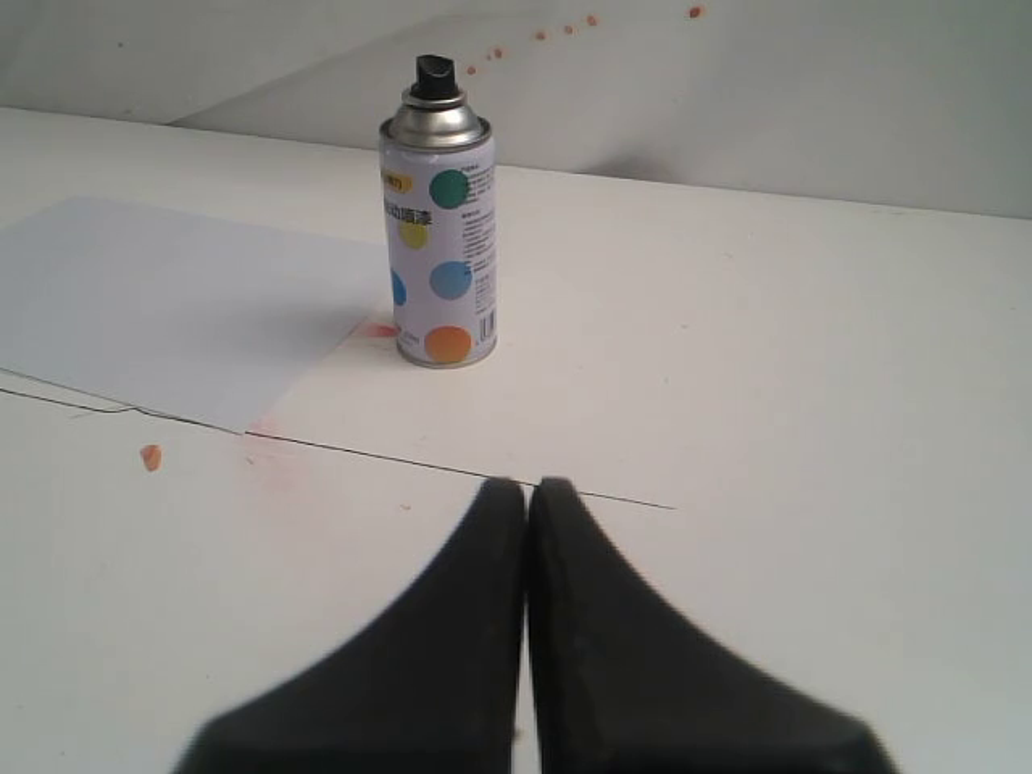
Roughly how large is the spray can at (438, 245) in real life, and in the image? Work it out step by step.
Real size ≈ 16.8 cm
Edges: (436, 57), (440, 366)
Apparent size = sqrt((440 - 436)^2 + (366 - 57)^2) = 309 px
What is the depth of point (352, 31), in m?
0.694
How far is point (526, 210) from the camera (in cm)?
65.5
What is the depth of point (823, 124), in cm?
64.6
